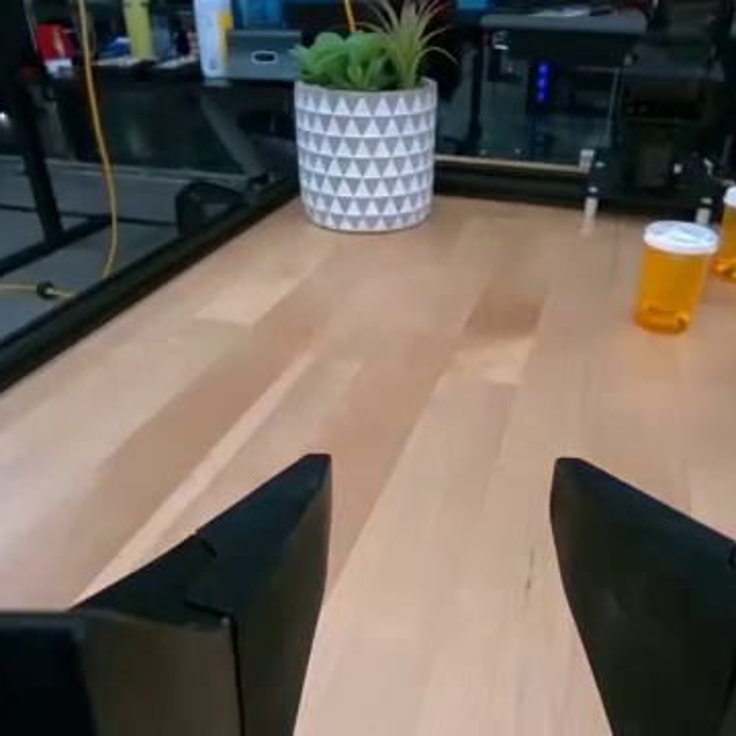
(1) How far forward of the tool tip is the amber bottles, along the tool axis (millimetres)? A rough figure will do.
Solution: Measured along the approach axis, the fingertips are short of the amber bottles by 339 mm.
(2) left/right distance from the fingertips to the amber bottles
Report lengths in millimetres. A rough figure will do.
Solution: To line the gripper up with the amber bottles, it needs to move 180 mm to the right.
